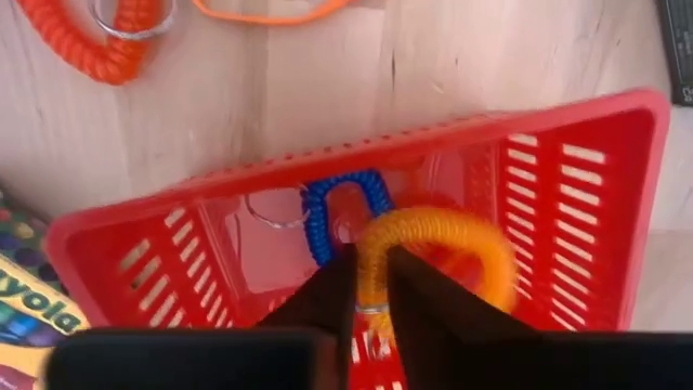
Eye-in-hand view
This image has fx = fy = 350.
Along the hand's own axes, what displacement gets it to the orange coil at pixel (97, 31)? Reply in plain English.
Using the gripper's own axes, the move from the fingertips to the orange coil at pixel (97, 31) is 91 millimetres to the left, 66 millimetres up and 29 millimetres forward.

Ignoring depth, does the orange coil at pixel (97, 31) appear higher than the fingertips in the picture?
Yes.

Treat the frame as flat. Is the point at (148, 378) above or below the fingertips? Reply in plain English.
In the frame, the point at (148, 378) is below the fingertips.

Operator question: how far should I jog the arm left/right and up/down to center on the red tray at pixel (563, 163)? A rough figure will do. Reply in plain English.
Translate 62 millimetres to the right and 26 millimetres up.

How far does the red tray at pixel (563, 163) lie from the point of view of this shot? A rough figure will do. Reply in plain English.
Its depth is about 116 millimetres.

